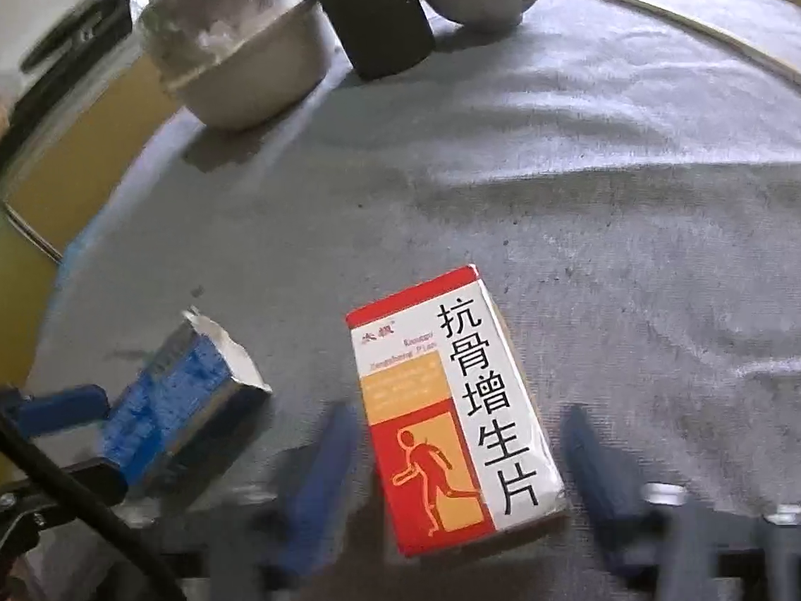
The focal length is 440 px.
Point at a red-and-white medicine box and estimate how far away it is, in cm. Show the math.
Pixel: (458, 418)
Edges: (371, 443), (525, 386)
Size in the image = sqrt((525 - 371)^2 + (443 - 386)^2) = 164 px
True size ≈ 4.6 cm
Distance from the camera = focal length * true size / size in the image = 440 * 4.6 / 164 = 12.3 cm
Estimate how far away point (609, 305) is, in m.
0.171
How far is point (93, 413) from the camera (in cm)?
15.4
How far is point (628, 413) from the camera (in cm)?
14.7
